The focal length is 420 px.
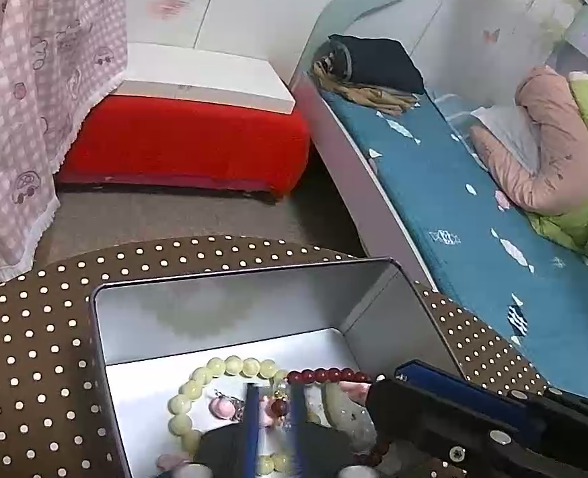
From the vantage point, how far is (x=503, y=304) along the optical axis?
85.9 centimetres

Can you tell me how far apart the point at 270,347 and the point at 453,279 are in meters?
0.717

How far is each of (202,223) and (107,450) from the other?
1.156 meters

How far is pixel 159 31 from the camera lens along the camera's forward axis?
1.200m

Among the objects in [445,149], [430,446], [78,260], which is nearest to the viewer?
[430,446]

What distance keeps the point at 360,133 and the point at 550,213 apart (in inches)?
27.58

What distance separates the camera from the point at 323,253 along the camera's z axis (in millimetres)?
291

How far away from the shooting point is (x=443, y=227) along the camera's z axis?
0.971 meters

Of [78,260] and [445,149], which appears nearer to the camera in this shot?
[78,260]

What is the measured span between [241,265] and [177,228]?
40.15 inches

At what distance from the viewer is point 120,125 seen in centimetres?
102.3

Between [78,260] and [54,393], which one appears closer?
[54,393]

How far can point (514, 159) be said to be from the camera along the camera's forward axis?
130.2 cm

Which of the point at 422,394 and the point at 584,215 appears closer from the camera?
the point at 422,394

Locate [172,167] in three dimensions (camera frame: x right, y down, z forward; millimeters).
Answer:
(-358, -217, 1195)

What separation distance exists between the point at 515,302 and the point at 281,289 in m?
0.891

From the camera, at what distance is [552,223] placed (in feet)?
4.033

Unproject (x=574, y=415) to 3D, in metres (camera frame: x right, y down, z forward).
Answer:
(0.106, 0.061, 0.118)

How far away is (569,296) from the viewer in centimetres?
104.5

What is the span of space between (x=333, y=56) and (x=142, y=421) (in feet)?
4.289

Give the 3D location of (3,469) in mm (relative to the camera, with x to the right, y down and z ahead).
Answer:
(-124, 94, 124)

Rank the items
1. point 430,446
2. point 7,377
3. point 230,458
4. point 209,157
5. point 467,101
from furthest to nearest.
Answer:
point 467,101, point 209,157, point 7,377, point 430,446, point 230,458

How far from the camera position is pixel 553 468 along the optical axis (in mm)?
82
